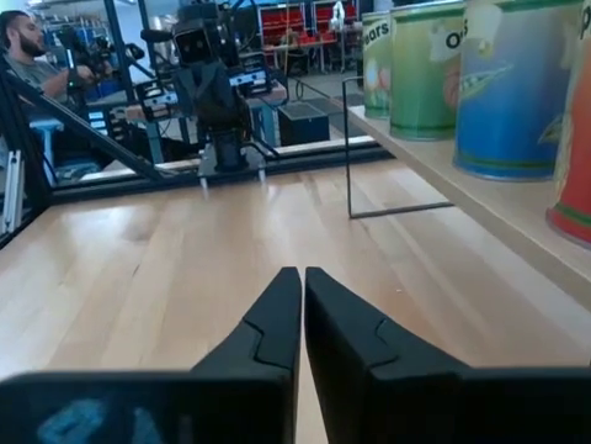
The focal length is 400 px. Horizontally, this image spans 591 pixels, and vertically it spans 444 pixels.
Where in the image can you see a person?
(30, 49)

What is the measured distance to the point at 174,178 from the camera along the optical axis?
72.9 centimetres

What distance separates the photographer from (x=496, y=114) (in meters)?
0.224

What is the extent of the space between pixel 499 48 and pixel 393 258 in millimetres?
270

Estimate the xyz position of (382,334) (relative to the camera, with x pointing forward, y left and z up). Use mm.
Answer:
(69, -15, -19)

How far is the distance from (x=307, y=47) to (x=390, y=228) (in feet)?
11.823

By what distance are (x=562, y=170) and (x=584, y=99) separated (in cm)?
3.0

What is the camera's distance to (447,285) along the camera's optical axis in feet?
1.297

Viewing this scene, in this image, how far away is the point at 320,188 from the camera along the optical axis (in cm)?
66.7

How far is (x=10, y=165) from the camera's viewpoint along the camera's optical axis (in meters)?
0.651

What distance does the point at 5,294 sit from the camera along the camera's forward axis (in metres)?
0.442

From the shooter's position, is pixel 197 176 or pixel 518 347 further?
pixel 197 176

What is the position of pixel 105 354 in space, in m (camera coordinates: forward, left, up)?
(0.340, 0.169, -0.117)

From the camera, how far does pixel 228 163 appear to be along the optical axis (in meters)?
0.737

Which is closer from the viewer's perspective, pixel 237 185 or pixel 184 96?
pixel 184 96

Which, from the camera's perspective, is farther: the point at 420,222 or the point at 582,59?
the point at 420,222

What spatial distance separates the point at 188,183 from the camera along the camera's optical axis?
29.02 inches

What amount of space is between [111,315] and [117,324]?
0.021 m
